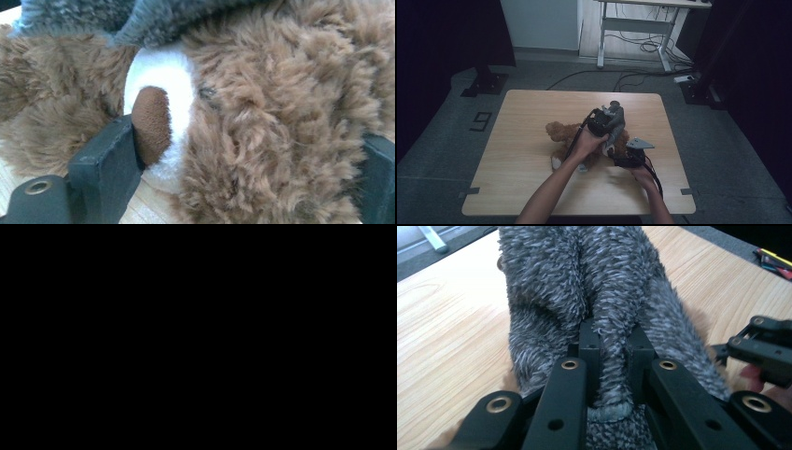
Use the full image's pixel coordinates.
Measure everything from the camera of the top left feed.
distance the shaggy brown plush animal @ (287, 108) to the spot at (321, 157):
1.9 cm
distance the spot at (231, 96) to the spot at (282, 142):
2.2 cm
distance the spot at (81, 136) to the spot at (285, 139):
12.5 cm
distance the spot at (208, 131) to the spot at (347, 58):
4.9 cm
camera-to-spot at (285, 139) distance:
7.6 cm
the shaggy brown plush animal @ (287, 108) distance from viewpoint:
7.5 cm
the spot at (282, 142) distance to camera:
7.6 cm
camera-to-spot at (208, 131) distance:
8.2 cm
